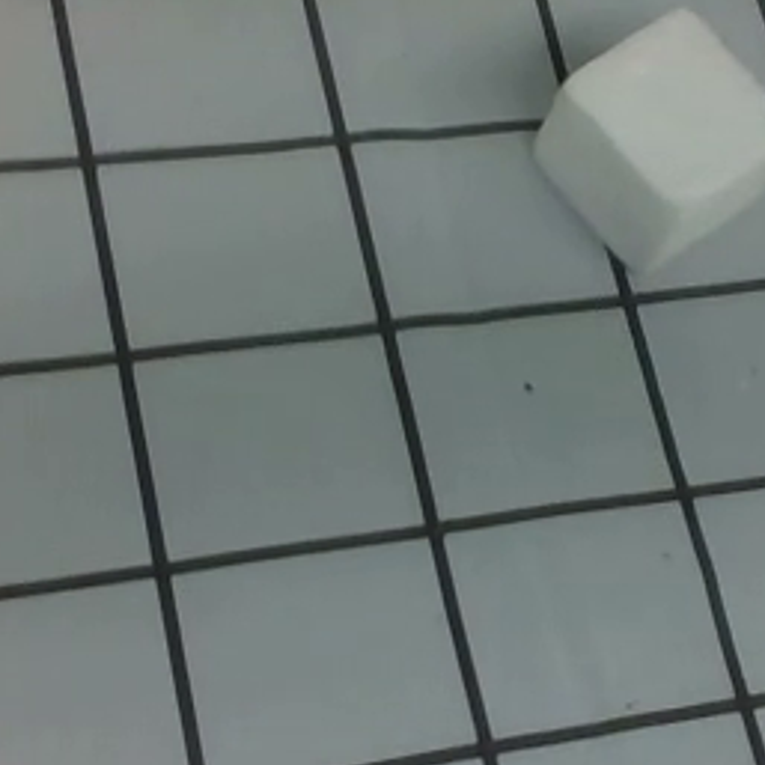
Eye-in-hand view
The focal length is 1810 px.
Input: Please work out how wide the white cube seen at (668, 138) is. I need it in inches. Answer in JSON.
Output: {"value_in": 1.7}
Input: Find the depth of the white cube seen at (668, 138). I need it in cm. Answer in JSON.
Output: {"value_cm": 35.5}
